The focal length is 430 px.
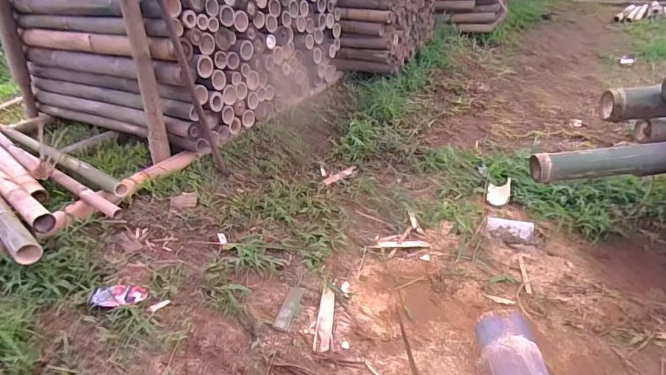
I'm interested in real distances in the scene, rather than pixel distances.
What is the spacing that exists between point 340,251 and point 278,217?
262mm

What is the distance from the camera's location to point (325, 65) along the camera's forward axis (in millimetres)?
2548

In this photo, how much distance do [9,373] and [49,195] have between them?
741 millimetres

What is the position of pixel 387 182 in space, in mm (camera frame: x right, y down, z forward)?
(207, -18, 1624)

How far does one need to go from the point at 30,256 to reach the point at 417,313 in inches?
40.74

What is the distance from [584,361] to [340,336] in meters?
0.532

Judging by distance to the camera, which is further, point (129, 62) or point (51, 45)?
point (51, 45)

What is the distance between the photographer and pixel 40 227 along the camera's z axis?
4.135ft

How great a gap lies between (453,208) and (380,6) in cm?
156.2

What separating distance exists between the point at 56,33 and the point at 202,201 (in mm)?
1407

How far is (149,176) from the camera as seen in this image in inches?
64.46

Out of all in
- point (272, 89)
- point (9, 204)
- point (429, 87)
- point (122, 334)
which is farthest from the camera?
point (429, 87)

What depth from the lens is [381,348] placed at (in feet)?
3.164

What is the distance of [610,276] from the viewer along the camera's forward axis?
46.14 inches

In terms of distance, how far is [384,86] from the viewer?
2.575 m

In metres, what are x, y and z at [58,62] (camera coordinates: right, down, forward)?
(-1.482, -0.673, 2.316)

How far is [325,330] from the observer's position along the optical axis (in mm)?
1005

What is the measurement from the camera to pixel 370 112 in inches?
88.97

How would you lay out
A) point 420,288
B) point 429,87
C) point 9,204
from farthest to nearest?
point 429,87 → point 9,204 → point 420,288

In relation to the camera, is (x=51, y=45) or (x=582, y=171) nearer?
(x=582, y=171)

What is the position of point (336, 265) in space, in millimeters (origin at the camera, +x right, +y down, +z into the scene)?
(9, 220, 1207)

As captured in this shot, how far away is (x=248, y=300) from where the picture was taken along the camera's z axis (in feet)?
3.538

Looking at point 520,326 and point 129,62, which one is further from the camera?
point 129,62
